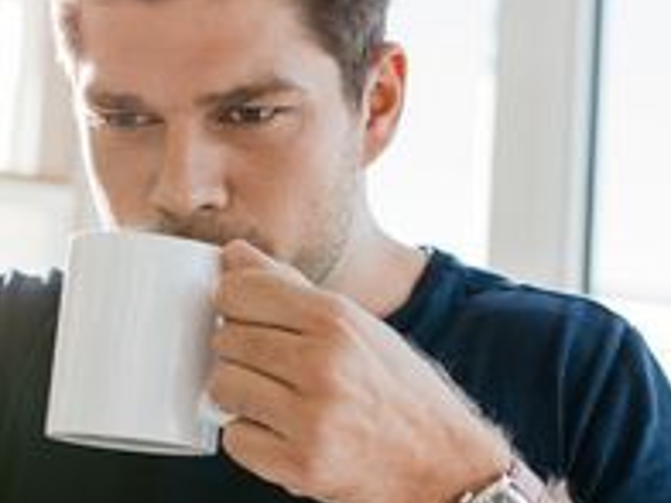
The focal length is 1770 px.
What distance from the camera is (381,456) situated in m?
0.83

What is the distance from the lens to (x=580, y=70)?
8.34ft

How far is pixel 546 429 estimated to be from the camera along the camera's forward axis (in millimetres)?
1113

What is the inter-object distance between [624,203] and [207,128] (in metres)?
1.47

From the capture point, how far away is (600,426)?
1.11 meters

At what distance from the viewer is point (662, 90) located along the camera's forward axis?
8.00 feet

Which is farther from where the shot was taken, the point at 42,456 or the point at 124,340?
the point at 42,456

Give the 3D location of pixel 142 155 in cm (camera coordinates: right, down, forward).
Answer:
(-12, -6, 110)

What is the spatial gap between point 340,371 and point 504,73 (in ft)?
6.17

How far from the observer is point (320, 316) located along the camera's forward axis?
80cm

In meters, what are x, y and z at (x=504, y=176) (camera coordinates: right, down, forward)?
(0.25, -0.11, 2.60)

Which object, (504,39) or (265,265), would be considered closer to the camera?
(265,265)

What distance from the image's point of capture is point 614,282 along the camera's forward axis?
2481 mm

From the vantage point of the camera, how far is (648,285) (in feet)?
7.96

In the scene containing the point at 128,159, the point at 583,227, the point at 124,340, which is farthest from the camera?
the point at 583,227

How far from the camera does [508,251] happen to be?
2587 millimetres

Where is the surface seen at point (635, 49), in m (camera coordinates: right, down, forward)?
(0.42, -0.29, 2.50)

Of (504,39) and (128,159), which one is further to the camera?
(504,39)

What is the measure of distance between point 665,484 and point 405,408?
309mm

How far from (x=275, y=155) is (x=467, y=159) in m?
1.68

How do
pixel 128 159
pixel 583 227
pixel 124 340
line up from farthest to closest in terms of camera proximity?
pixel 583 227 → pixel 128 159 → pixel 124 340

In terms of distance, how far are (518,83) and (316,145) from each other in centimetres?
153

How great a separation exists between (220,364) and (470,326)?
1.22ft
